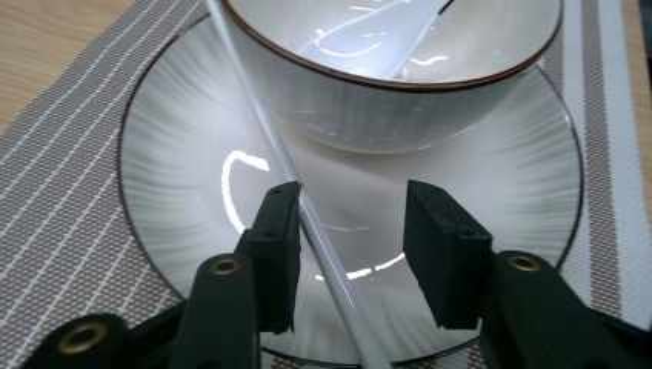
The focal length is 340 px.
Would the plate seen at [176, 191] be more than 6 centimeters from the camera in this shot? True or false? True
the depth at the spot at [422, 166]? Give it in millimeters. 154 millimeters
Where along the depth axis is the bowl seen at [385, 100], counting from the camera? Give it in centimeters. 8.9 centimeters
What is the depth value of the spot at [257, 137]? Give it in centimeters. 15.8 centimeters
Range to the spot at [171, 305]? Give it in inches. 5.1 inches
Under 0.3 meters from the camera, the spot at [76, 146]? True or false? True
